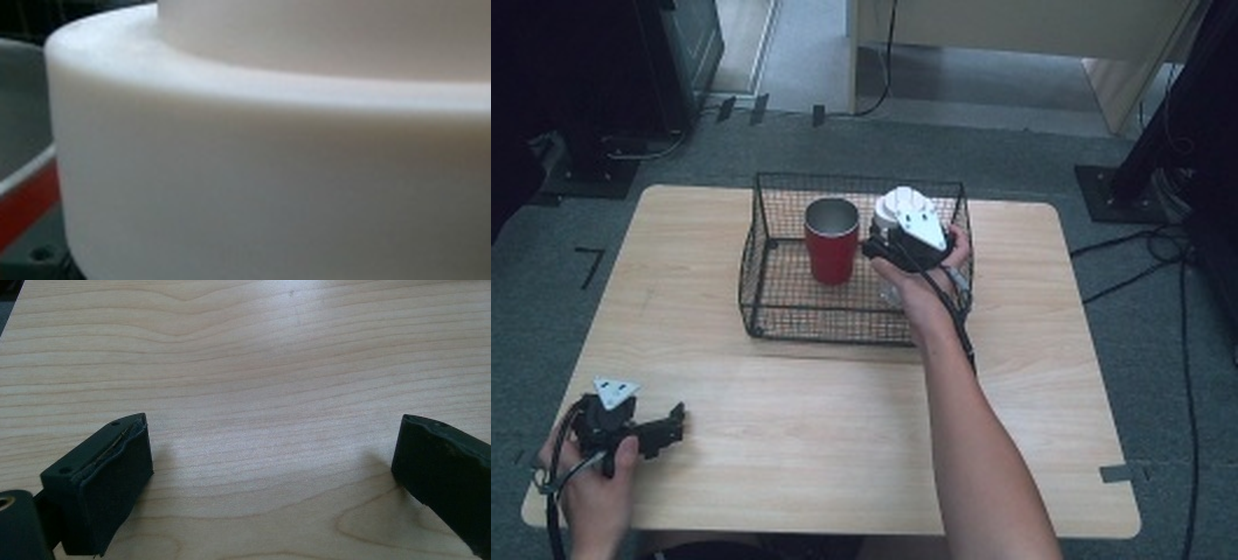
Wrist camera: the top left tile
How far is the white-lidded cup at (460, 123) from where the picture was taken? No need to be exact.
40 mm

Estimate how far from the lens the spot at pixel (305, 205) is. No need to be exact.
45 mm

Looking at this photo, what's the depth of the spot at pixel (218, 246)? No need to be exact.
50 mm

Say the depth of the spot at pixel (467, 53). No need to be exact.
45 mm

How far into the scene is the spot at pixel (305, 180), counting from the camera? No need to be exact.
44 mm

depth of the spot at pixel (402, 28)
No need to be exact.
46 mm

